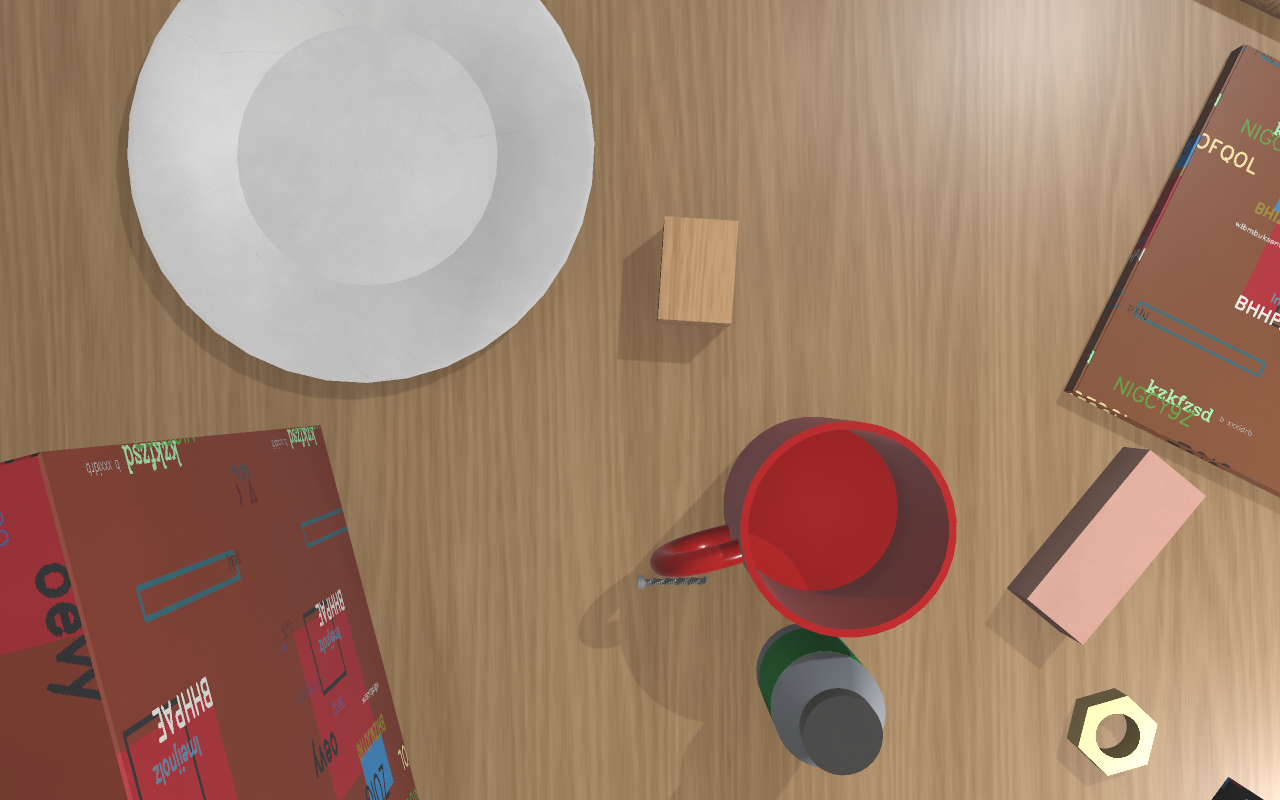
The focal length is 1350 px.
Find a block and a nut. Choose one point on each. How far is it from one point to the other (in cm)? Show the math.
Block: at (1106, 542), depth ≈ 59.2 cm
Nut: at (1132, 740), depth ≈ 61.5 cm
Difference in the image plane ≈ 9.5 cm
Depth difference = 61.5 − 59.2 = 2.3 cm
Distance = √(difference in the image plane² + depth difference²) = √(9.5² + 2.3²) = 9.8 cm
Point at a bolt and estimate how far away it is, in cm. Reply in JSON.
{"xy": [669, 582], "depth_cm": 62.0}
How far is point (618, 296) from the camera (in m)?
0.624
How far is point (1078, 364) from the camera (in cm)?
62.2
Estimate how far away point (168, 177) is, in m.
0.610
